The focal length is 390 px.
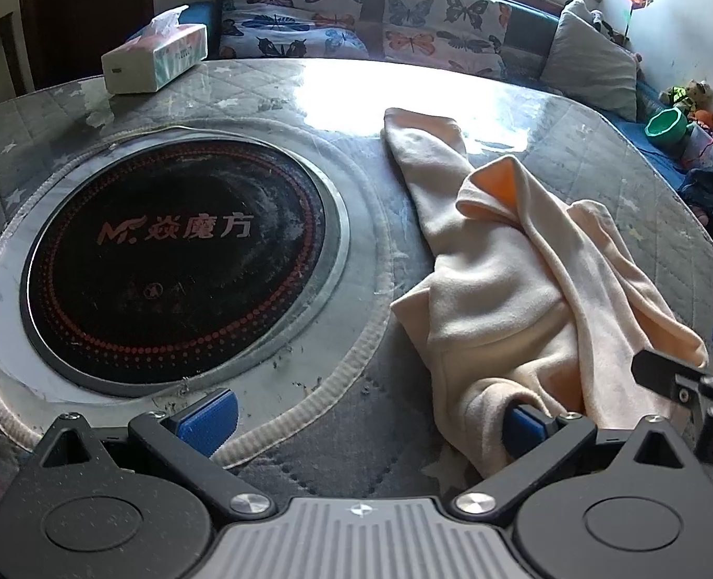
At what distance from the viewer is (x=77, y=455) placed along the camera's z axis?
0.243ft

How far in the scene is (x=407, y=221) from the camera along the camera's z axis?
0.859 feet

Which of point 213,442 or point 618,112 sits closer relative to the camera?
point 213,442

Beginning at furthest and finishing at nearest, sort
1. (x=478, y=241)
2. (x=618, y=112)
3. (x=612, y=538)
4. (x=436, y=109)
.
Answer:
(x=618, y=112) → (x=436, y=109) → (x=478, y=241) → (x=612, y=538)

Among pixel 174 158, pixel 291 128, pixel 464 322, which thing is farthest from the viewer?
pixel 291 128

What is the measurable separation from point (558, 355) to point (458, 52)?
68.21 inches

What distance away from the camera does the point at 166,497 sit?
2.19 inches

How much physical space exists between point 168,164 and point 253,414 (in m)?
0.219

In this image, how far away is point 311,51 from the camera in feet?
4.194

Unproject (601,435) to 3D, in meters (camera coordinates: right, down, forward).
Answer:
(0.065, 0.039, 0.083)

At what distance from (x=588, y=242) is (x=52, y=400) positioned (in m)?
0.344

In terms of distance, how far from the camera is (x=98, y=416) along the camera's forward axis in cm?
15.1

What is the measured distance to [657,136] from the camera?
4.461 feet

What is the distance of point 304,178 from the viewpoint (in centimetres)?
28.2

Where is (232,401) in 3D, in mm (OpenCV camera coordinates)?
(-45, 40, 130)

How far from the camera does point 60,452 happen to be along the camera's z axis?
0.068m

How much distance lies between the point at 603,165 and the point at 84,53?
94.66 inches

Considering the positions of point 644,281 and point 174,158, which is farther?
point 174,158

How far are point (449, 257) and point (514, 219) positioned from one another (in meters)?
0.044

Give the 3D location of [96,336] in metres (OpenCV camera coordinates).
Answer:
(-0.144, 0.025, 0.178)

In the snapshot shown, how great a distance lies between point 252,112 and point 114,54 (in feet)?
0.659

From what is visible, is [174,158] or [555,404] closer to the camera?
[555,404]

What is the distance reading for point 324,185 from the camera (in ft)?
0.912
